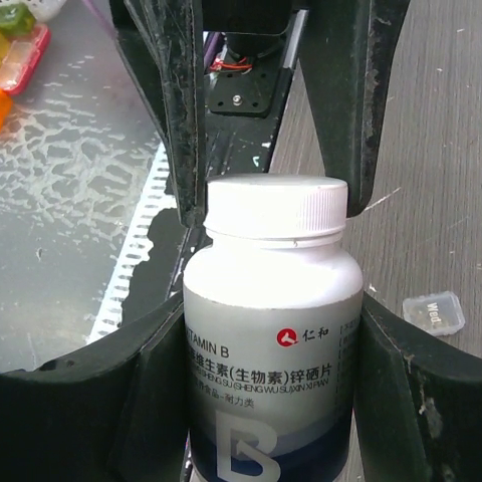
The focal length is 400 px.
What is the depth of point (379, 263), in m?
0.332
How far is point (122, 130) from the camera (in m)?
0.450
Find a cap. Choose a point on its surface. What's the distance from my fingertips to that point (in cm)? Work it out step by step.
Where the fingertips would meet: pixel (273, 292), depth ~ 14.9 cm
Cap: pixel (251, 206), depth ~ 9.3 cm
Forward = object depth - fingertip depth = 9.3 - 14.9 = -5.6 cm
Right of the fingertips ~ -0.4 cm
Down from the fingertips ~ -2.7 cm
Distance = sqrt(forward**2 + right**2 + down**2) = sqrt((-5.6)**2 + (-0.4)**2 + (-2.7)**2) = 6.2 cm
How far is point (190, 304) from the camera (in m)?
0.102
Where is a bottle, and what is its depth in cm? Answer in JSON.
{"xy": [274, 290], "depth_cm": 9.1}
